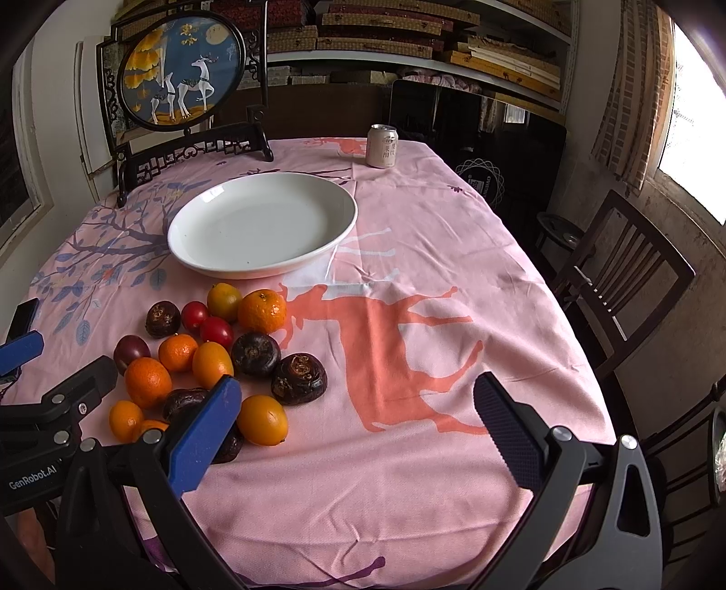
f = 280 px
**Question:** How much distance separates the camera from pixel 127,261?
[1] 58.7 cm
[2] 30.3 cm
**Answer:** 2

**Question:** Need to know if pixel 141,223 is further from the camera than pixel 433,140.
[1] Yes
[2] No
**Answer:** 2

**Question:** Find the depth of pixel 546,135.
[1] 101.7 cm
[2] 58.4 cm
**Answer:** 1

**Question:** Depth of pixel 523,292 from the viewer?
[1] 29.6 cm
[2] 45.5 cm
[3] 69.9 cm
**Answer:** 1

**Question:** What's the z-distance of pixel 291,532 from the camera?
[1] 5.9 cm
[2] 4.1 cm
[3] 8.6 cm
[4] 12.6 cm
**Answer:** 4

**Question:** depth from camera for pixel 212,316
[1] 49.7 cm
[2] 23.8 cm
[3] 11.4 cm
**Answer:** 2

